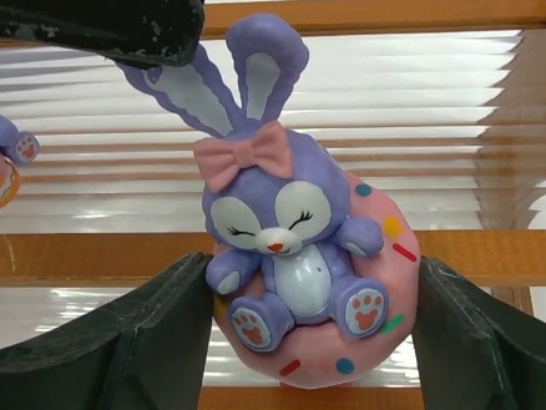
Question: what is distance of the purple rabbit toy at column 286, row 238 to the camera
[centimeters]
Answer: Roughly 12.0 centimeters

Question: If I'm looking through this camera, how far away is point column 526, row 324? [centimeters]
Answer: Roughly 9.0 centimeters

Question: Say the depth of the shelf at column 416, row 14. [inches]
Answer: Roughly 9.0 inches

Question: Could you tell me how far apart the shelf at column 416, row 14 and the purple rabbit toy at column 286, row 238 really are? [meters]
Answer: Roughly 0.162 meters

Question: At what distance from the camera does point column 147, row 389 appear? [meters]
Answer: Roughly 0.098 meters

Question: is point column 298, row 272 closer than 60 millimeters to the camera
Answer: No

